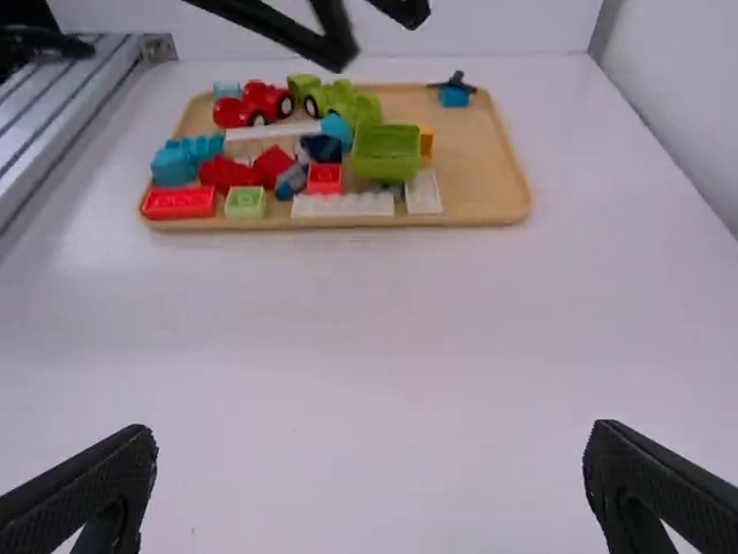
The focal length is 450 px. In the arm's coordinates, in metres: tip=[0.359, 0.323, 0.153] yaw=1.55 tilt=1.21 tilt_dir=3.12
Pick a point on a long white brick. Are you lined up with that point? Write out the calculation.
Long white brick: pixel (344, 204)
Going straight down, the gripper lands: below the image
Error right in the image ≈ -0.026 m
Error up in the image ≈ 0.306 m
Image right, in the arm's axes = (cos(yaw), sin(yaw)) = (cos(1.55), sin(1.55)) = (0.021, 1.000)
Image up, in the arm's axes = (-sin(yaw), cos(yaw)) = (-1.000, 0.021)
Move = error right × image right + error up × image up = -0.026 × (0.021, 1.000) + 0.306 × (-1.000, 0.021) = (-0.307, -0.020) m
New position = tip + move = (0.359, 0.323) + (-0.307, -0.020) = (0.052, 0.303) m
Length of the move = √((-0.307)² + (-0.020)²) = 0.308 m
Lined up (within 0.02 m)? 0.308 ≥ 0.02, so no
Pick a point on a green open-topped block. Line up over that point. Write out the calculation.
Green open-topped block: pixel (388, 148)
Going straight down, the gripper lands: below the image
Error right in the image ≈ 0.016 m
Error up in the image ≈ 0.375 m
Image right, in the arm's axes = (cos(yaw), sin(yaw)) = (cos(1.55), sin(1.55)) = (0.021, 1.000)
Image up, in the arm's axes = (-sin(yaw), cos(yaw)) = (-1.000, 0.021)
Move = error right × image right + error up × image up = 0.016 × (0.021, 1.000) + 0.375 × (-1.000, 0.021) = (-0.375, 0.024) m
New position = tip + move = (0.359, 0.323) + (-0.375, 0.024) = (-0.016, 0.347) m
Length of the move = √((-0.375)² + 0.024²) = 0.376 m
Lined up before moving (within 0.02 m)? 0.376 ≥ 0.02, so no
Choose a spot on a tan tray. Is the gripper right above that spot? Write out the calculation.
Tan tray: pixel (480, 167)
Going straight down, the gripper lands: below the image
Error right in the image ≈ 0.115 m
Error up in the image ≈ 0.380 m
Image right, in the arm's axes = (cos(yaw), sin(yaw)) = (cos(1.55), sin(1.55)) = (0.021, 1.000)
Image up, in the arm's axes = (-sin(yaw), cos(yaw)) = (-1.000, 0.021)
Move = error right × image right + error up × image up = 0.115 × (0.021, 1.000) + 0.380 × (-1.000, 0.021) = (-0.378, 0.123) m
New position = tip + move = (0.359, 0.323) + (-0.378, 0.123) = (-0.019, 0.446) m
Length of the move = √((-0.378)² + 0.123²) = 0.398 m
Lined up (within 0.02 m)? 0.398 ≥ 0.02, so no
